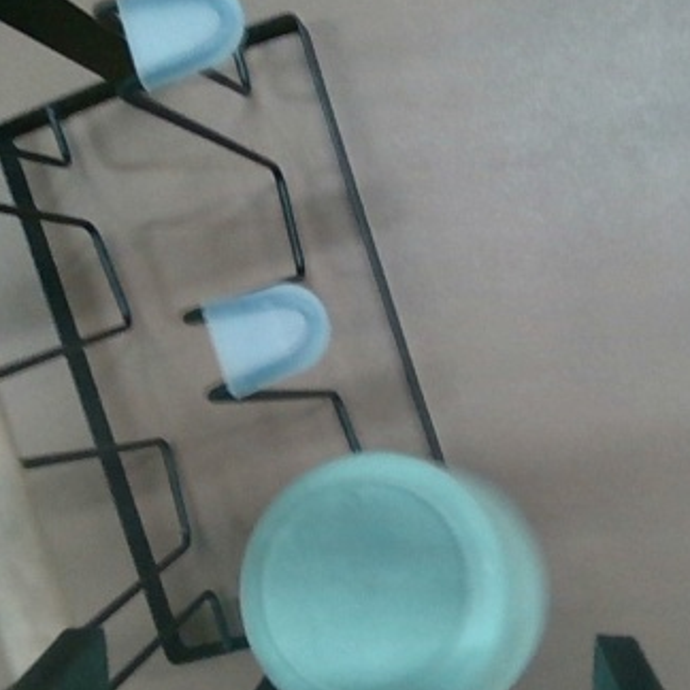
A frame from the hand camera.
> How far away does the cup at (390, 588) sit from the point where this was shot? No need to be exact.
Approximately 22 centimetres.
